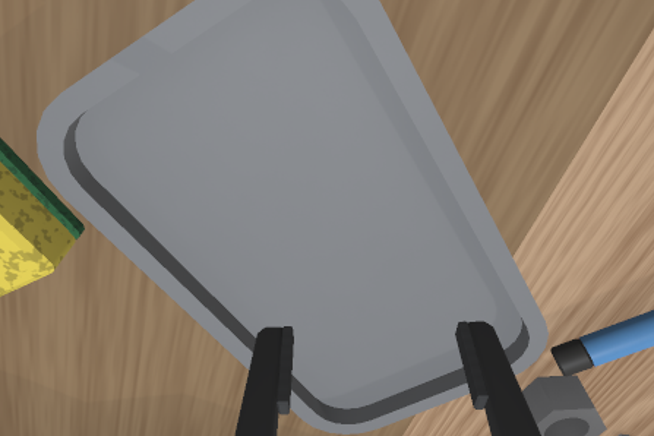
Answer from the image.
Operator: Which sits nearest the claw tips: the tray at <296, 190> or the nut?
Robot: the tray
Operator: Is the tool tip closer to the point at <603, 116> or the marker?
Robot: the point at <603, 116>
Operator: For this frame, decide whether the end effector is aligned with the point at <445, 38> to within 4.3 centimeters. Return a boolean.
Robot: false
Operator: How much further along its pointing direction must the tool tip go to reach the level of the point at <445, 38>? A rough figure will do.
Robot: 6 centimeters
